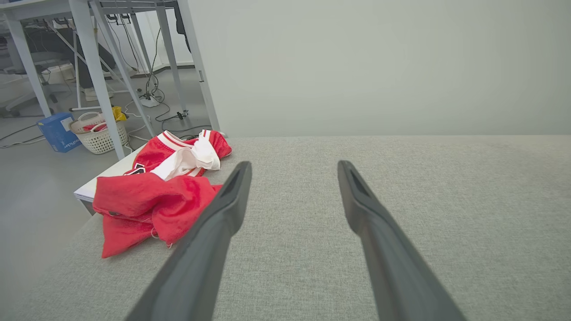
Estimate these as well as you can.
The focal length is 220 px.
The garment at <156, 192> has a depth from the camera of 249 millimetres.
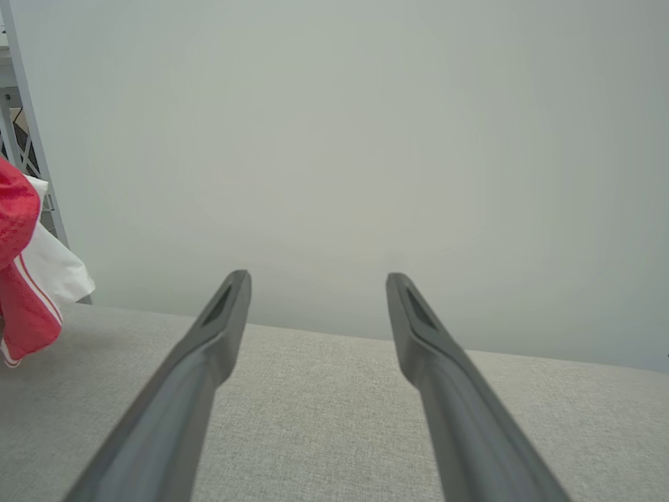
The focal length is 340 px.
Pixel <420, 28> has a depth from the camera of 445 millimetres.
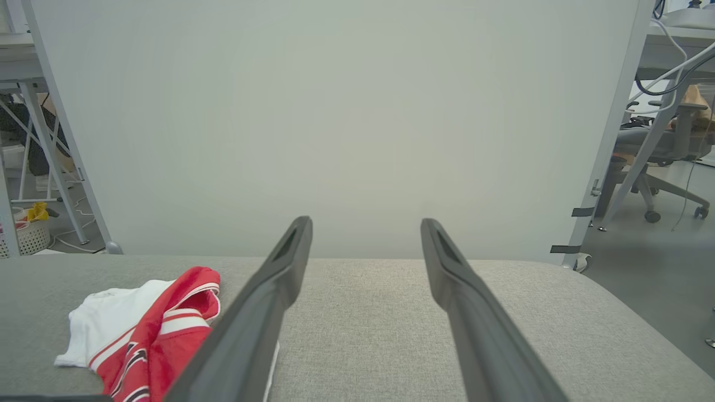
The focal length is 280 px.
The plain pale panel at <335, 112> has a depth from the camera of 549 millimetres.
